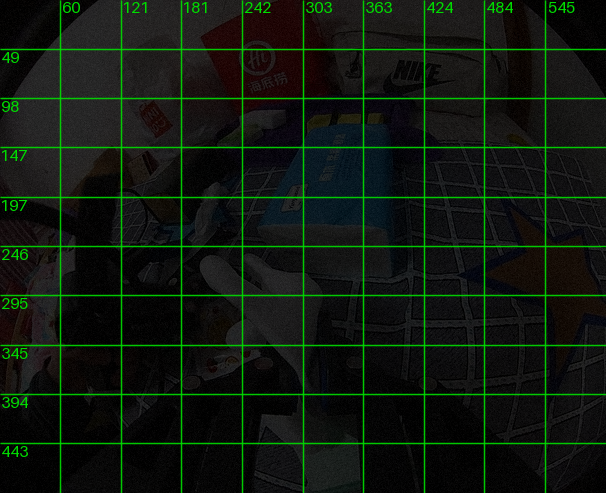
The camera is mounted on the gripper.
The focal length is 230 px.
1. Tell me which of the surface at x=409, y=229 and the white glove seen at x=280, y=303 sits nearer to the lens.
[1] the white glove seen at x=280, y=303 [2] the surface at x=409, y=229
[1] the white glove seen at x=280, y=303
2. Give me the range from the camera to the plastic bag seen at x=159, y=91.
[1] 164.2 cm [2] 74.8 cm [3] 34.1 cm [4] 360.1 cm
[3] 34.1 cm
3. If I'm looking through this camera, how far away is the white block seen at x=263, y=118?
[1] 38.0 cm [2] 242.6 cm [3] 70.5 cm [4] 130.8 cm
[1] 38.0 cm
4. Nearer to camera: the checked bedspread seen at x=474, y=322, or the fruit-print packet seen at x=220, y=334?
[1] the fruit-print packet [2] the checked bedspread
[2] the checked bedspread
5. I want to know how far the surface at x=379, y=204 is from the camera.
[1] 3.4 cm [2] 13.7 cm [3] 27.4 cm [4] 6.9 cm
[2] 13.7 cm
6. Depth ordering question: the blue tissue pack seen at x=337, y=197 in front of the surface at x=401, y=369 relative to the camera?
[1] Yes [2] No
[2] No
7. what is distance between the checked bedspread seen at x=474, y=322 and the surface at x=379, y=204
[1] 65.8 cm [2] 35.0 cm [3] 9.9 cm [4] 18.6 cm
[3] 9.9 cm
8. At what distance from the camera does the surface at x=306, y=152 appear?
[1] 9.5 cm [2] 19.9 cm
[2] 19.9 cm
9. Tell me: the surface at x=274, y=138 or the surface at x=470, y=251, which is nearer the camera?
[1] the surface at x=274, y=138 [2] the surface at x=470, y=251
[2] the surface at x=470, y=251
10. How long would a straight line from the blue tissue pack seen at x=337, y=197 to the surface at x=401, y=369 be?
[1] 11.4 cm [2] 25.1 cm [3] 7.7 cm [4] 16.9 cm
[1] 11.4 cm
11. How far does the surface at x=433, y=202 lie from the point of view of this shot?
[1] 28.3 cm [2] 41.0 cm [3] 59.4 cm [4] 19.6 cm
[4] 19.6 cm
